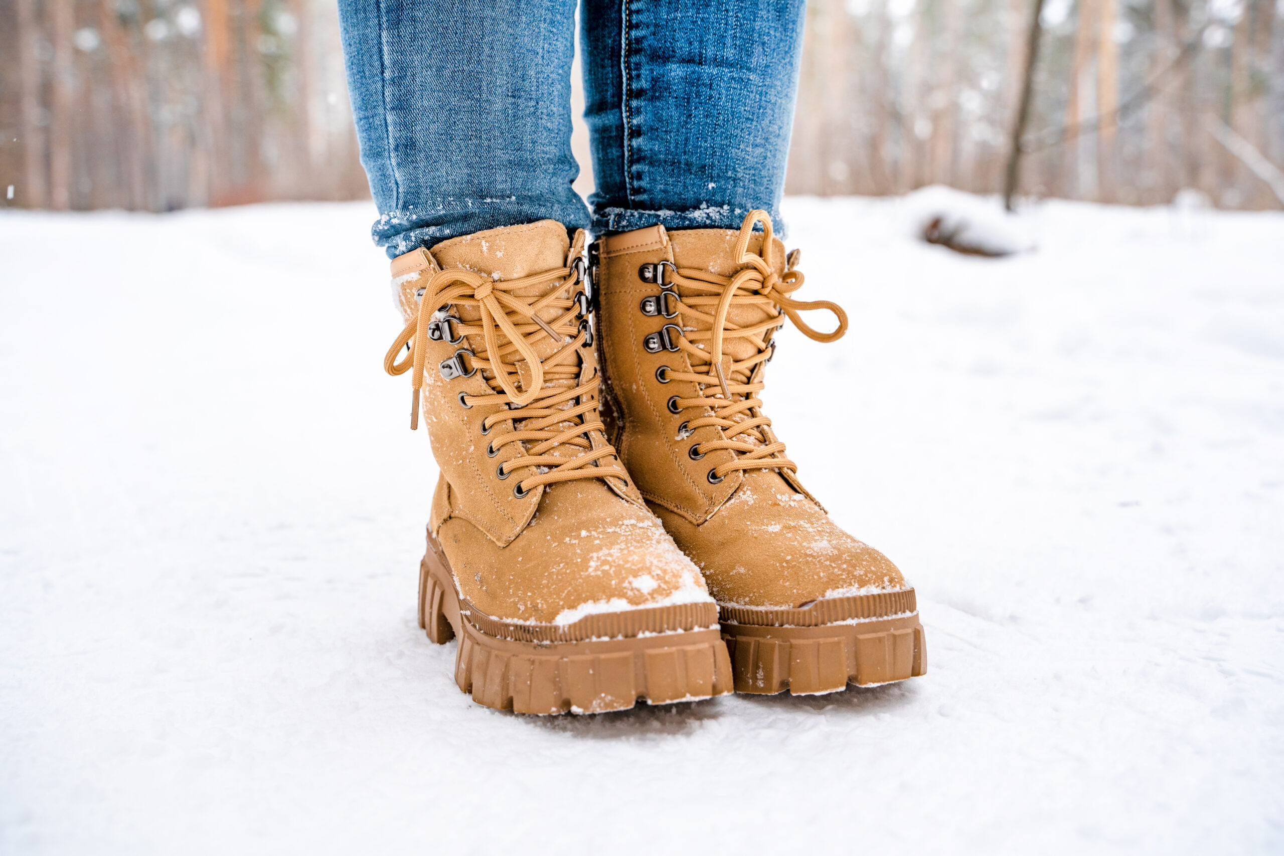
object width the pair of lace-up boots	9.0 inches
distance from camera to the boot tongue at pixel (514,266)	16.5 inches
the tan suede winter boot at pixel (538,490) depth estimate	16.4 inches
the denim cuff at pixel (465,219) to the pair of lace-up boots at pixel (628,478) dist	5.4 inches
